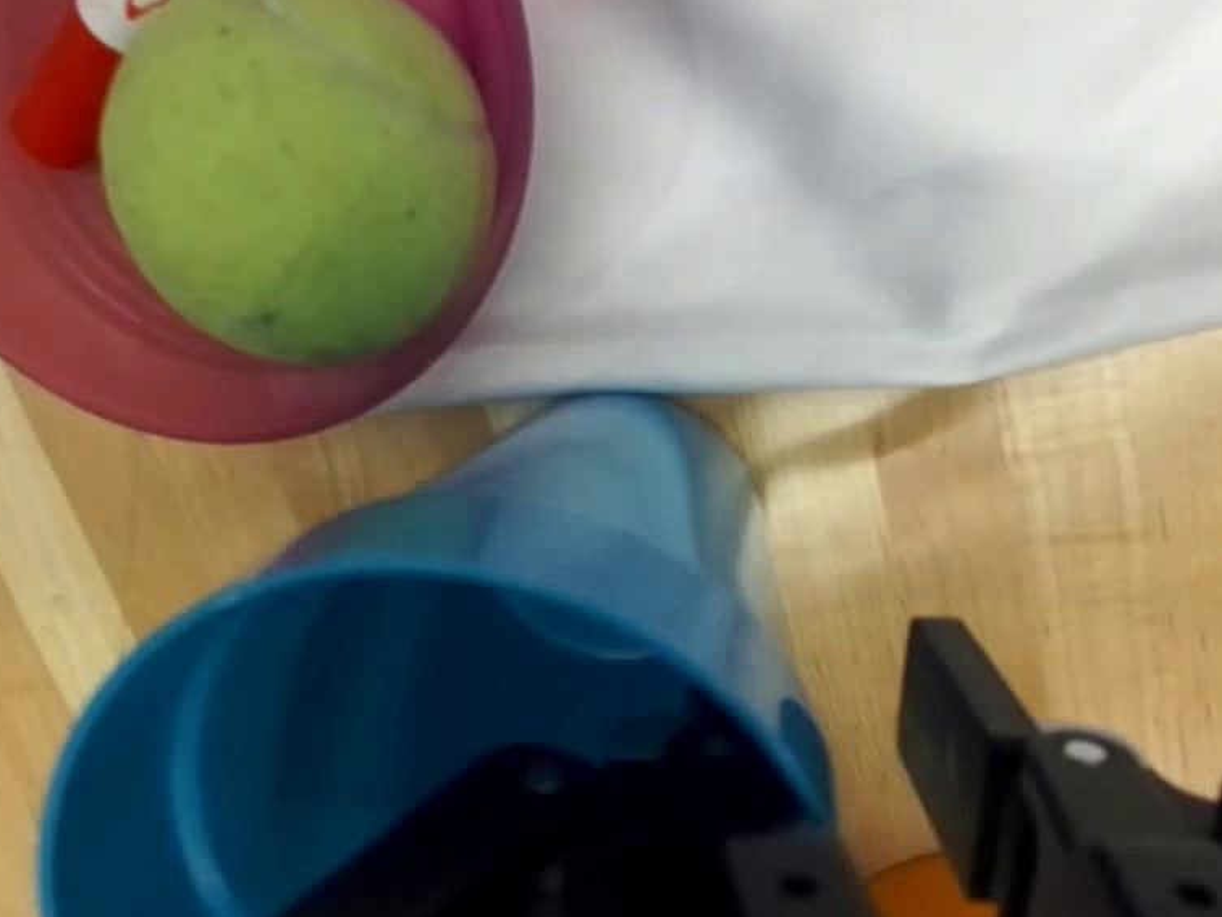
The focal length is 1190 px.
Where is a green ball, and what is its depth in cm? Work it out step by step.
Position in the image: (294, 147)
Edges: (104, 177), (493, 177)
Size in pixels = 493 − 104 = 389 px
Physical size ≈ 6.1 cm
Depth = focal length × physical size ÷ size in pixels = 1190 × 6.1 ÷ 389 = 18.7 cm
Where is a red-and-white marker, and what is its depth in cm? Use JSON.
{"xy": [58, 110], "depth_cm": 22.1}
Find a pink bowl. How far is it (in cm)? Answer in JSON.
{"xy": [0, 223], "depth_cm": 22.0}
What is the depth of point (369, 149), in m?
0.181
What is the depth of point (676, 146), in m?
0.231
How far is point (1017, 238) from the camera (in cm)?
23.1
